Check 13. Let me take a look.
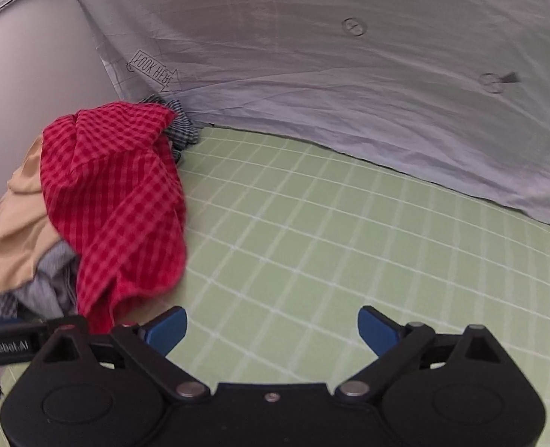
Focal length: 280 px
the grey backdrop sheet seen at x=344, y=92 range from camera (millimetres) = 313
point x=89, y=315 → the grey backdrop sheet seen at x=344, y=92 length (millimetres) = 379
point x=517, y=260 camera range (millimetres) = 220
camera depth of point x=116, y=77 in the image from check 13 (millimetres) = 455
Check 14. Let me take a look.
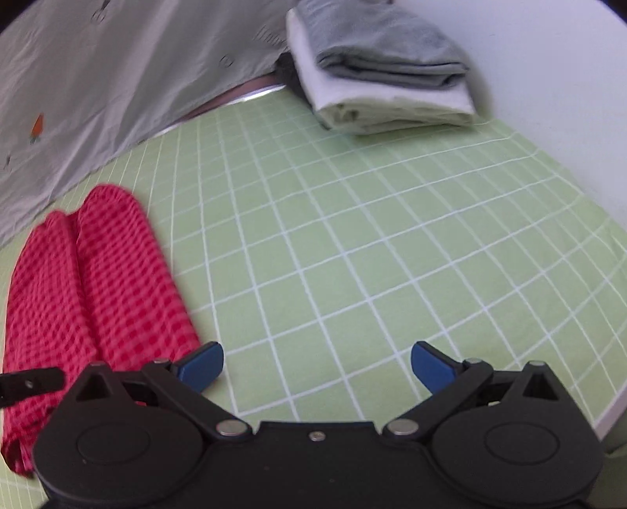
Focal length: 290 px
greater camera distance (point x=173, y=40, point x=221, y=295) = point x=173, y=40
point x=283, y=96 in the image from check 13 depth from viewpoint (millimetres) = 359
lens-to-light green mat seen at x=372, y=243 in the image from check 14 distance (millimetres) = 241
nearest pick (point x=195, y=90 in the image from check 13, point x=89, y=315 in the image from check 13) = point x=89, y=315 in the image from check 13
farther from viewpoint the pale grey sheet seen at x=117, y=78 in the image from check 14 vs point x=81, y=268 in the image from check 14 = pale grey sheet seen at x=117, y=78 in the image from check 14
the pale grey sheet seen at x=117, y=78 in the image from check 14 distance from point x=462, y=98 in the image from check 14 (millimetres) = 586
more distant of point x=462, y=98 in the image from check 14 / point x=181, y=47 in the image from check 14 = point x=181, y=47 in the image from check 14
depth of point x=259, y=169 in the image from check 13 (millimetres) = 373
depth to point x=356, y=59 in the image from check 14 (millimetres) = 259
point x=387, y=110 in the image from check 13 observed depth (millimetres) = 300
